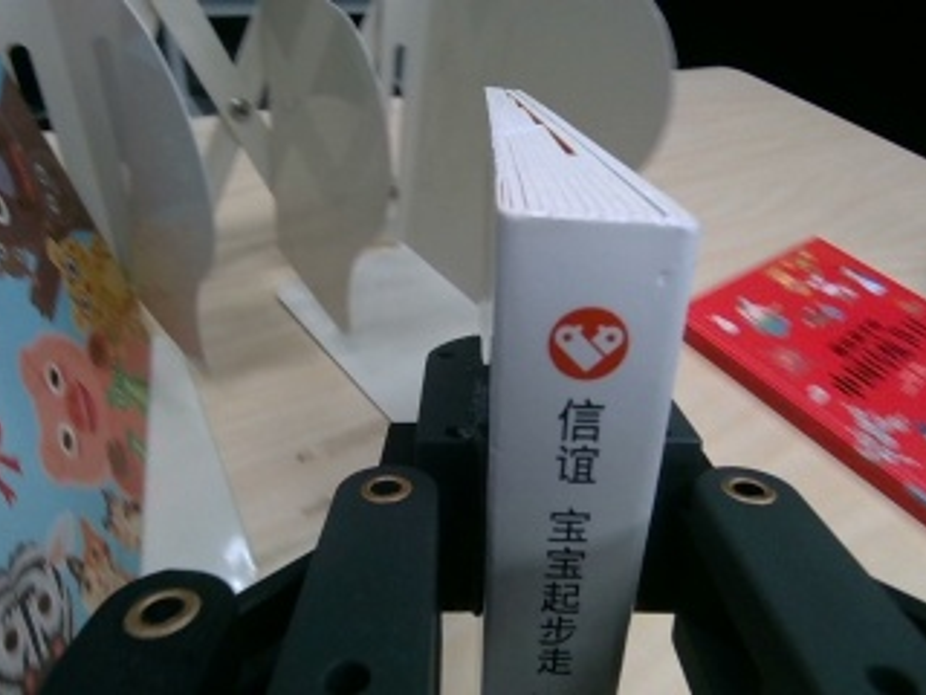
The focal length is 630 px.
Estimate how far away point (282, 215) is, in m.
0.296
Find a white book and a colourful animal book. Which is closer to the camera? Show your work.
White book: pixel (594, 238), depth ~ 5.5 cm
Colourful animal book: pixel (4, 328), depth ~ 16.1 cm
Depths: 5.5 < 16.1
Answer: white book
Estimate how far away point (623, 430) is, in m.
0.063
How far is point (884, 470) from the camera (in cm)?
28.8
